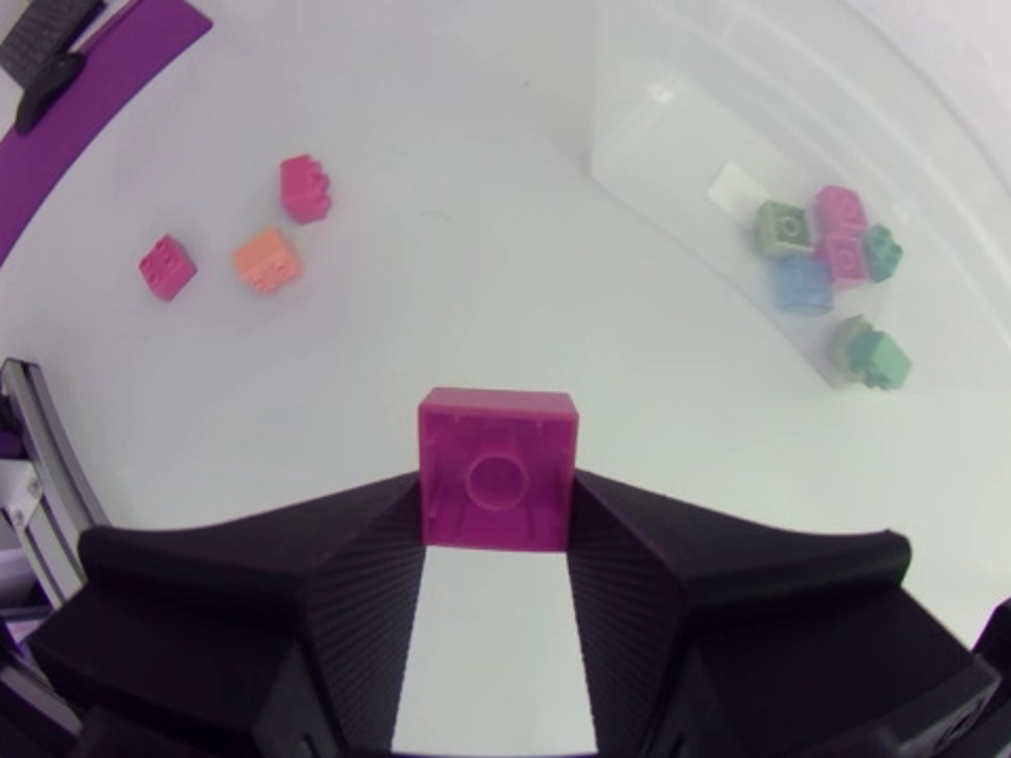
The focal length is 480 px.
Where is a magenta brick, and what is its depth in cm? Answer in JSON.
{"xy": [498, 468], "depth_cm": 9.4}
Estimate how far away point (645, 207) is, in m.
0.28
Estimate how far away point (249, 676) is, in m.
0.03
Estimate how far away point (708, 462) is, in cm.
25.1
